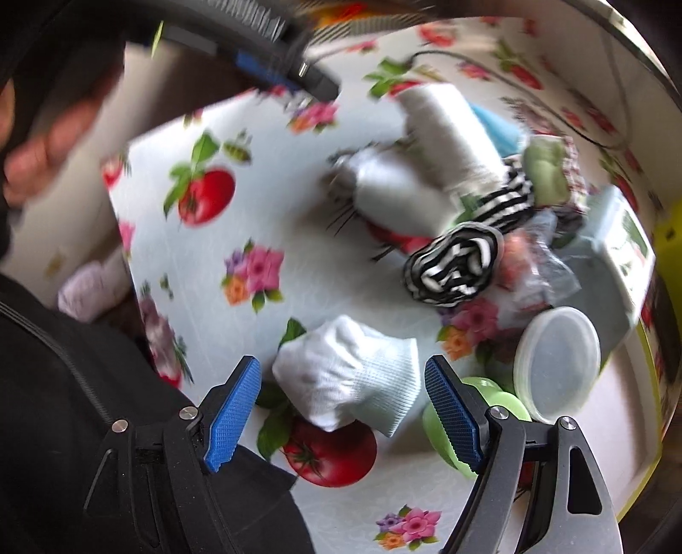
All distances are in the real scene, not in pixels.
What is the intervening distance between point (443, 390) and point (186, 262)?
221 millimetres

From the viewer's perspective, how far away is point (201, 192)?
221 mm

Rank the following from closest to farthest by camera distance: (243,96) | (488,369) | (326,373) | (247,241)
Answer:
(326,373) → (488,369) → (247,241) → (243,96)

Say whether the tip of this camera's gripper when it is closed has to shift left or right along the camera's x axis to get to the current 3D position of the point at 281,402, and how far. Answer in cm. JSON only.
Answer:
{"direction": "left", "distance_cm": 4.4}

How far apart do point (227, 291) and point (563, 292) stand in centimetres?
24.9

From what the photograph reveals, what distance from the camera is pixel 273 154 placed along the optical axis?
0.223m

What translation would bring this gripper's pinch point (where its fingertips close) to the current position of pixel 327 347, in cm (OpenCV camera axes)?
(-0.9, -0.3, 1.9)

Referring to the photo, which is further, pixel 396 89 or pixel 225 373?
pixel 396 89

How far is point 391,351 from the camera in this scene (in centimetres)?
14.4

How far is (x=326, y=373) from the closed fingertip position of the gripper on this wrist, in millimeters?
18

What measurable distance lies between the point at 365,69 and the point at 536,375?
0.363 meters

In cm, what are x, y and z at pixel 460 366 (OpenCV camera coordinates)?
(8.6, 5.5, 16.9)

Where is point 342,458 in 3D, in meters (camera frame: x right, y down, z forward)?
(0.001, 0.122, 0.161)

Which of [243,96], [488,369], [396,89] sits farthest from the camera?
[243,96]

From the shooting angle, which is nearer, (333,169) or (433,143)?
(433,143)

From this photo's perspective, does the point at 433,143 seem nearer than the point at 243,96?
Yes

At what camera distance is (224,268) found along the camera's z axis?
0.201 m

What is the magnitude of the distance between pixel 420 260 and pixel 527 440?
0.124 metres

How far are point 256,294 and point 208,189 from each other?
4.90 inches

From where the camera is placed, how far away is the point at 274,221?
8.09 inches

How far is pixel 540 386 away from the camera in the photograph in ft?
0.352

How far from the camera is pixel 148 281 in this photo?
0.676ft

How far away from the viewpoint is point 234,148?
230mm

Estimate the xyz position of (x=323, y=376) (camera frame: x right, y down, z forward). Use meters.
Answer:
(-0.010, 0.048, 0.141)

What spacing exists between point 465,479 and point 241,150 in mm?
361

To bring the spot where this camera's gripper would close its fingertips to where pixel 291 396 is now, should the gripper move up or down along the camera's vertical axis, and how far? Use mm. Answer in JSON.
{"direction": "down", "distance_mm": 30}

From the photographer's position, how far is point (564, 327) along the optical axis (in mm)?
111
